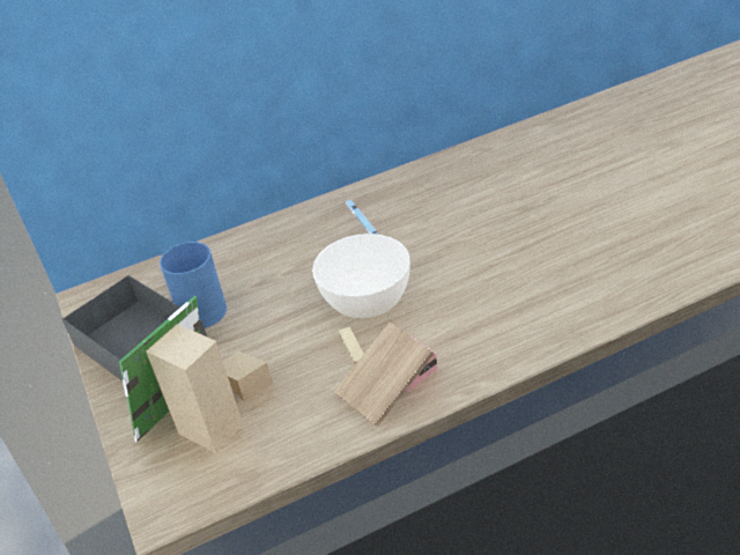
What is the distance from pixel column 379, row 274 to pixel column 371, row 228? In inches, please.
4.5
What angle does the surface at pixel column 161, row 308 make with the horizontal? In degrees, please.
89
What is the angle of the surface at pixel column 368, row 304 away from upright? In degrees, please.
13
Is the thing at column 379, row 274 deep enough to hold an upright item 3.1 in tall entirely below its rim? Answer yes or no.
no
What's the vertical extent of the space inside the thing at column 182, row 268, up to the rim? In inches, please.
3.9
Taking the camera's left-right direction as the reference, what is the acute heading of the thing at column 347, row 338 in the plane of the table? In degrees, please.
70
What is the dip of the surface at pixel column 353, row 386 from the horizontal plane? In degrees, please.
26
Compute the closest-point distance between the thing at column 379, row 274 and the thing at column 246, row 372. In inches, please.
5.1
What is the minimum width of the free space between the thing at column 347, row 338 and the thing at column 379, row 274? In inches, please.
0.8
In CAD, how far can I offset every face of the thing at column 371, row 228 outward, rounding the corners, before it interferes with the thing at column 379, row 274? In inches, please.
3.0
